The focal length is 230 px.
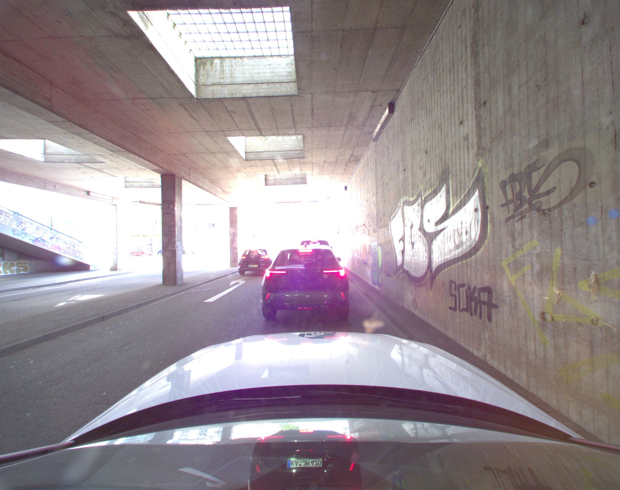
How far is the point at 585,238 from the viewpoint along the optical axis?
1.75m

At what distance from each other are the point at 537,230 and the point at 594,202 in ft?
1.56

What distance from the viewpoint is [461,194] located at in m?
3.19

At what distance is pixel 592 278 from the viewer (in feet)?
5.61

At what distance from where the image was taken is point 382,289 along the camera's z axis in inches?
273

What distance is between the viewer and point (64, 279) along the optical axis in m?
11.9

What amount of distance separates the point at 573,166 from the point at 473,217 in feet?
3.80

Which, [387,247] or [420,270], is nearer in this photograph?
[420,270]

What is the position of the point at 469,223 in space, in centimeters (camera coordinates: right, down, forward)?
(202, -26, 302)

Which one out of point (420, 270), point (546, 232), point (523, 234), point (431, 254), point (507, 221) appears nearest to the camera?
point (546, 232)

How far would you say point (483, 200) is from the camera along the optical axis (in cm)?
278

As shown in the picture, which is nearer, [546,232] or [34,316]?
[546,232]

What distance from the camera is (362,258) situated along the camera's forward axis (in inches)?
386

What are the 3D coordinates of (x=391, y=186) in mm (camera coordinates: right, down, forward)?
(1995, -1455, 5974)

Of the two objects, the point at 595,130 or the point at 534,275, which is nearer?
the point at 595,130

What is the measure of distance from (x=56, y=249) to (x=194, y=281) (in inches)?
440

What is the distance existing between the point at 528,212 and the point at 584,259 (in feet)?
2.00

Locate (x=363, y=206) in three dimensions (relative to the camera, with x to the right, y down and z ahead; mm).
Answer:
(1966, -1446, 9186)

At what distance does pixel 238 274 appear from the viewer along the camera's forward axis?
12.2 meters

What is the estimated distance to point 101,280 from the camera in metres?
11.9

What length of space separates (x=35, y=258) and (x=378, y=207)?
20.2 meters

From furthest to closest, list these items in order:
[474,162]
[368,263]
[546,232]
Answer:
[368,263], [474,162], [546,232]

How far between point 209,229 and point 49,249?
116 feet
